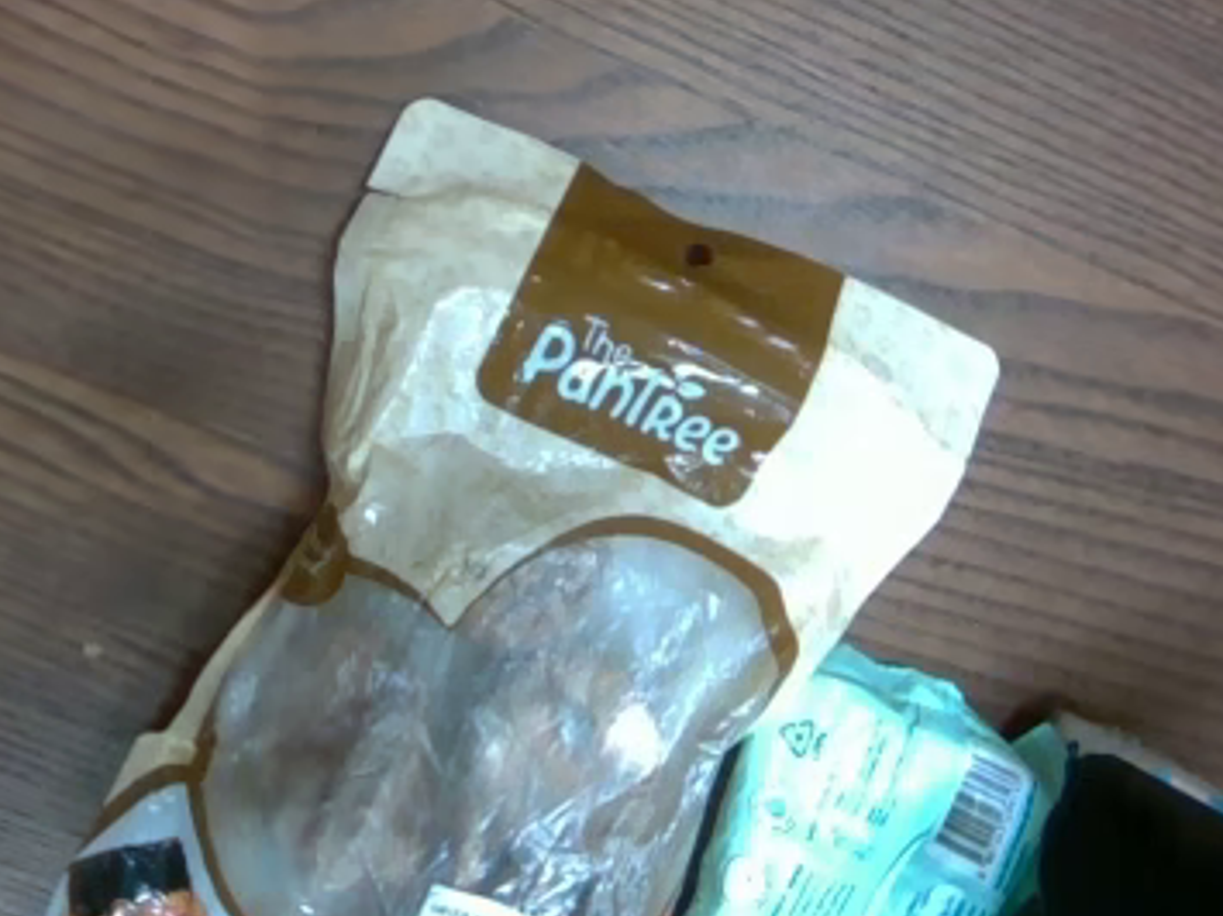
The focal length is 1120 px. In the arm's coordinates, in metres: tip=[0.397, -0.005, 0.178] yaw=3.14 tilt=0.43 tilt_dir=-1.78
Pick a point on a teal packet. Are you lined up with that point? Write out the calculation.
Teal packet: at (869, 845)
Going straight down, the gripper lands at: (416, 544)
Error right in the image ≈ 0.111 m
Error up in the image ≈ -0.076 m
Image right, in the arm's axes = (cos(yaw), sin(yaw)) = (cos(3.14), sin(3.14)) = (-1.000, 0.002)
Image up, in the arm's axes = (-sin(yaw), cos(yaw)) = (-0.002, -1.000)
Move = error right × image right + error up × image up = 0.111 × (-1.000, 0.002) + (-0.076) × (-0.002, -1.000) = (-0.111, 0.076) m
New position = tip + move = (0.397, -0.005) + (-0.111, 0.076) = (0.286, 0.071) m
Distance to move = √((-0.111)² + 0.076²) = 0.135 m
Lined up (within 0.02 m)? 0.135 ≥ 0.02, so no
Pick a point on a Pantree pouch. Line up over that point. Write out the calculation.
Pantree pouch: at (645, 421)
Going straight down, the gripper lands at: (416, 544)
Error right in the image ≈ 0.051 m
Error up in the image ≈ 0.027 m
Image right, in the arm's axes = (cos(yaw), sin(yaw)) = (cos(3.14), sin(3.14)) = (-1.000, 0.002)
Image up, in the arm's axes = (-sin(yaw), cos(yaw)) = (-0.002, -1.000)
Move = error right × image right + error up × image up = 0.051 × (-1.000, 0.002) + 0.027 × (-0.002, -1.000) = (-0.051, -0.027) m
New position = tip + move = (0.397, -0.005) + (-0.051, -0.027) = (0.346, -0.032) m
Distance to move = √((-0.051)² + (-0.027)²) = 0.058 m
Lined up to begin with (within 0.02 m)? 0.058 ≥ 0.02, so no
